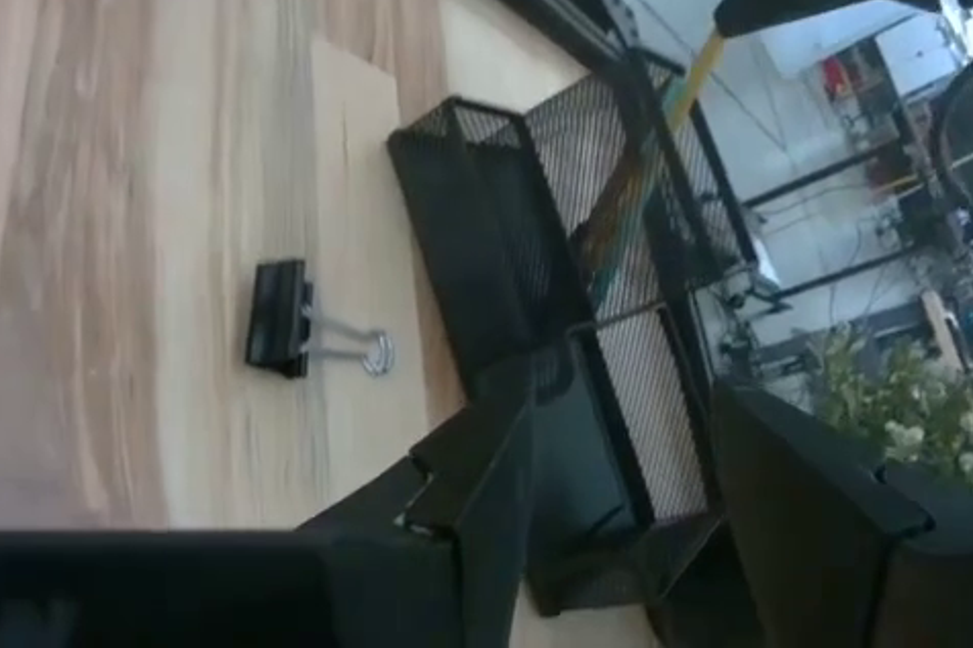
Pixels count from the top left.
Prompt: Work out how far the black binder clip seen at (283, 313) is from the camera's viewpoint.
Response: 20.0 centimeters

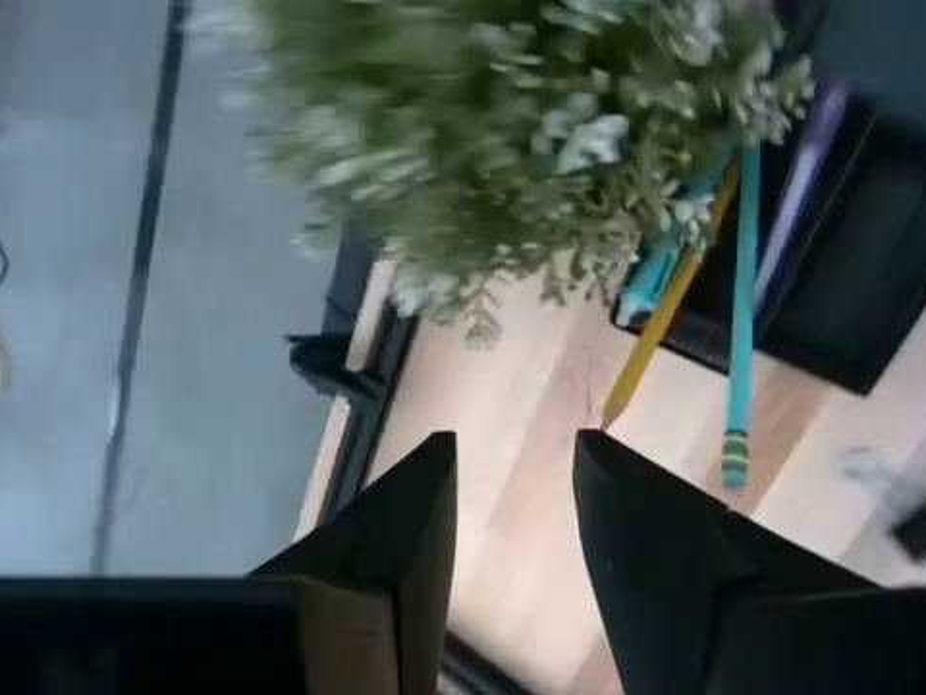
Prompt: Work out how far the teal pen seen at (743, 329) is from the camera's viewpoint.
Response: 21.8 centimeters

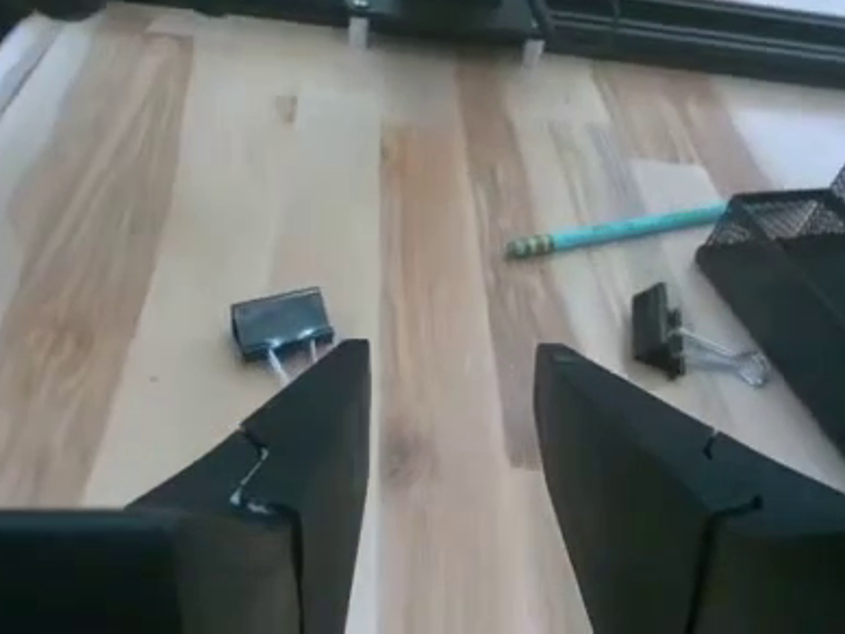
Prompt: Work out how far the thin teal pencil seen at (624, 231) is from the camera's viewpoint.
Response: 32.4 centimeters

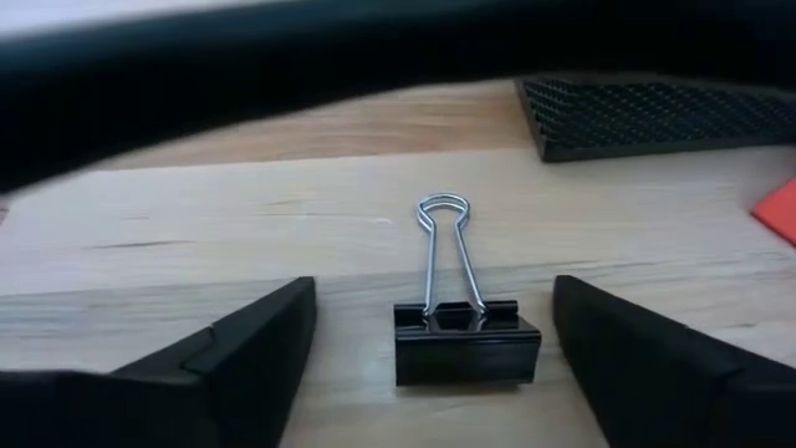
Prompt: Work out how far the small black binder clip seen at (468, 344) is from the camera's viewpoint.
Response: 8.6 centimeters

